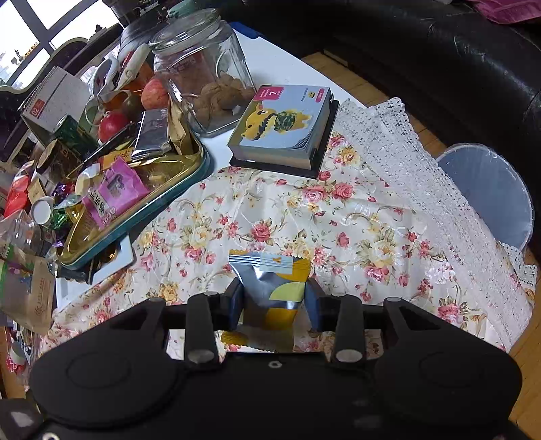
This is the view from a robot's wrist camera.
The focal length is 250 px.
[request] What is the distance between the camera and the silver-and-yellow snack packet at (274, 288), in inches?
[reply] 5.3 inches
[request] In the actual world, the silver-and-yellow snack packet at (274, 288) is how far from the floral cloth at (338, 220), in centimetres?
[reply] 15.9 centimetres
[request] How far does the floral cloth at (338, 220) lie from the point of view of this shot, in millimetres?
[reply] 272 millimetres
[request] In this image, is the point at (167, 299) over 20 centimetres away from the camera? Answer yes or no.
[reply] yes
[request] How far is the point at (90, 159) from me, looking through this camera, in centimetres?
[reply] 32.3 centimetres
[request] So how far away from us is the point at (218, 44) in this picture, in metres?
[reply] 0.254 metres
